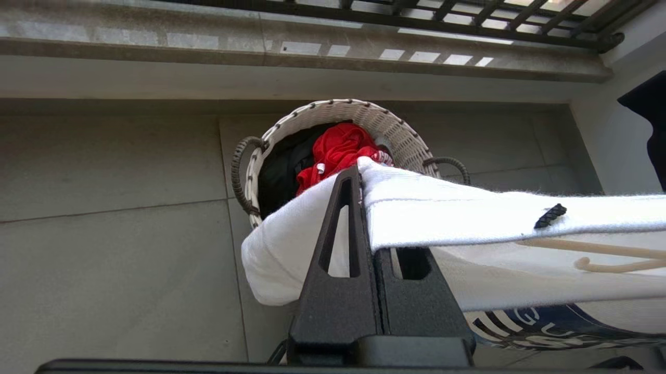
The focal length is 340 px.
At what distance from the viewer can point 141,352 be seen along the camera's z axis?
75.3cm

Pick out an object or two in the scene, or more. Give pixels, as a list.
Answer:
- black garment (280, 167)
- shirt (599, 254)
- laundry basket (363, 112)

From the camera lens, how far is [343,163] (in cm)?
65.5

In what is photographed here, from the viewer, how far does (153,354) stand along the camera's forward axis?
761 mm

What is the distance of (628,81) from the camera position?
3.868ft

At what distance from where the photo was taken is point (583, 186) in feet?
4.675
